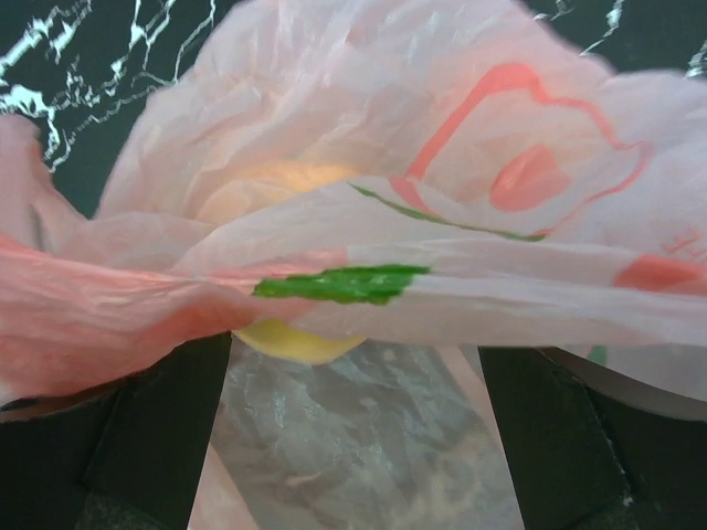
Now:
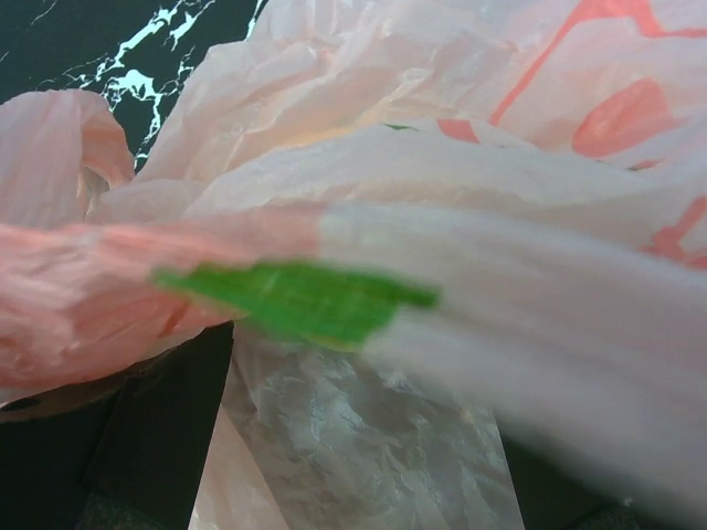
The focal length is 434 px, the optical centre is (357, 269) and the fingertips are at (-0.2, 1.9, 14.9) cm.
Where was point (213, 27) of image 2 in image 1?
[97, 36]
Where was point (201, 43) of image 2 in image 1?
[87, 52]
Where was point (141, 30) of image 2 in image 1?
[18, 43]
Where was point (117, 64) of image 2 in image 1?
[1, 82]
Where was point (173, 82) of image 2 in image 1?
[64, 94]
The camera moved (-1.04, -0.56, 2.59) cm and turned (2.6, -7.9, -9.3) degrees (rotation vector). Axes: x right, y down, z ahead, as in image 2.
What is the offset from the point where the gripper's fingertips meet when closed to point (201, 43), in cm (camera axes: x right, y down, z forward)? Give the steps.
Same point in image 1: (87, 52)
Lens distortion: small, but the point shifts too little to triangulate reliably
Depth ≈ 22.7 cm
Right of the camera ≈ -8.3 cm
Down from the camera ≈ -12.0 cm
Offset = (right, down, depth) - fingertips = (-8.3, -12.0, 22.7) - (-0.2, 1.9, 14.9) = (-8.1, -13.9, 7.8) cm
Would closing now pinch that exact spot? no
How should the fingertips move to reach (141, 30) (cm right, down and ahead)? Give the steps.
Same point in image 1: (18, 43)
Lens distortion: small, but the point shifts too little to triangulate reliably
Depth ≈ 23.8 cm
Right of the camera ≈ -12.0 cm
Down from the camera ≈ -13.3 cm
Offset = (right, down, depth) - fingertips = (-12.0, -13.3, 23.8) - (-0.2, 1.9, 14.9) = (-11.8, -15.2, 8.9) cm
Would closing now pinch that exact spot? no
